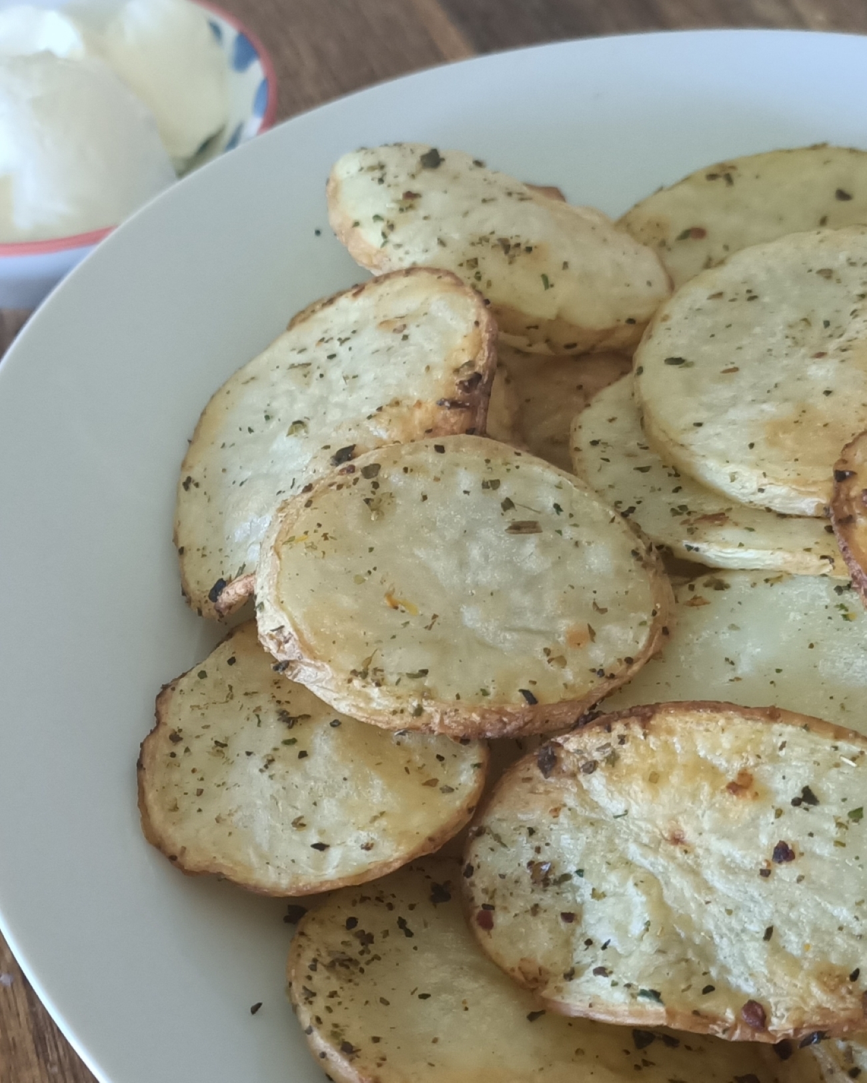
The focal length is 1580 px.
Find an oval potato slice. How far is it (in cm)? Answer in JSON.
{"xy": [457, 589], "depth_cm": 25.6}
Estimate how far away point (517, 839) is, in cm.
25.0
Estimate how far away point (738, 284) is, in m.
0.296
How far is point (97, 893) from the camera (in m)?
0.244
